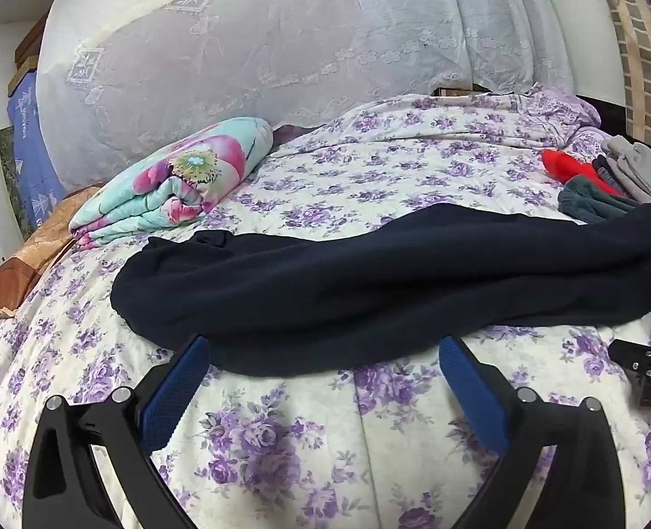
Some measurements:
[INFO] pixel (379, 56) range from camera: 21.6 inches
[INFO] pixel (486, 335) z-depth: 6.0 inches
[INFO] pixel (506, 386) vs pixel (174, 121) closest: Pixel (506, 386)
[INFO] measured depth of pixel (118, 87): 21.6 inches
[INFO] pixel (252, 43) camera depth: 21.8 inches
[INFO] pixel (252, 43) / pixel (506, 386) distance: 33.1 inches
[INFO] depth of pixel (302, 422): 5.4 inches
